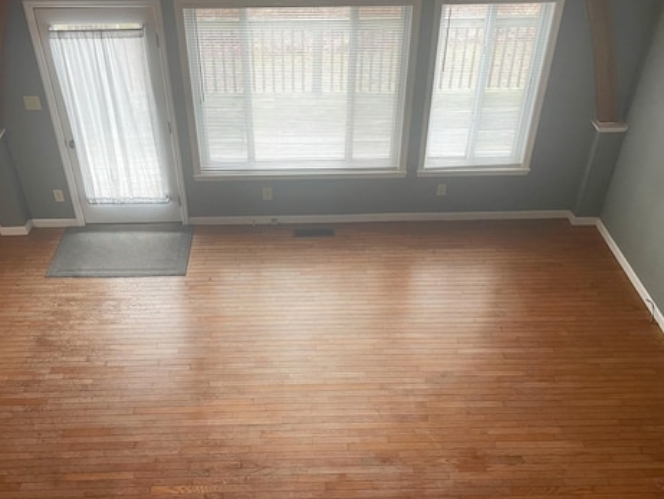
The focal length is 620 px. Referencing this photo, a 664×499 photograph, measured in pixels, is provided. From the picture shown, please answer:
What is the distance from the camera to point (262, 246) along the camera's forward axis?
5692mm

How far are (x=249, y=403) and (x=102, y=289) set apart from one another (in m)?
1.84

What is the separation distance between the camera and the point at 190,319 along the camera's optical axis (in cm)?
484

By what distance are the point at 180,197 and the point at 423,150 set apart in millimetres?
2312

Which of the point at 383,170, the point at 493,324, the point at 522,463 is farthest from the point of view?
the point at 383,170

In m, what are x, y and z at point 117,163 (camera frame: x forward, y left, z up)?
(5.60, 1.99, 0.80)

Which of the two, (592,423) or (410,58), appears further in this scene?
(410,58)

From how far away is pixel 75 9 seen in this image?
190 inches

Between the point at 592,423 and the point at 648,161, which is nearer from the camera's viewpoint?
the point at 592,423

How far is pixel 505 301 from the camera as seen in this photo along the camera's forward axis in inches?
202

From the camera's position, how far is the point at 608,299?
5.20 metres

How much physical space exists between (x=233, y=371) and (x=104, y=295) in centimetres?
147

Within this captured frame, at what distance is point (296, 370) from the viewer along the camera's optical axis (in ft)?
14.5

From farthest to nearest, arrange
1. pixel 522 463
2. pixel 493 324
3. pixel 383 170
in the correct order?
pixel 383 170
pixel 493 324
pixel 522 463

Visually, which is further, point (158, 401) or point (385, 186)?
point (385, 186)

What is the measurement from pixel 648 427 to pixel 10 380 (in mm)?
4323

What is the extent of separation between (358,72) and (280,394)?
2.78m

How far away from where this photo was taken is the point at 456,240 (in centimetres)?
585

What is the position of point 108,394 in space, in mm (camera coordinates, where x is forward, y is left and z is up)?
(4162, 1546, -1004)

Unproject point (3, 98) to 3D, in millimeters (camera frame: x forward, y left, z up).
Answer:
(5188, 2848, 1310)

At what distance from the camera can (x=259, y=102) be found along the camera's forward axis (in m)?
5.37

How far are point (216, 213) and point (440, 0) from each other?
272 centimetres

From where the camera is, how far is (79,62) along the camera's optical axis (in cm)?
507
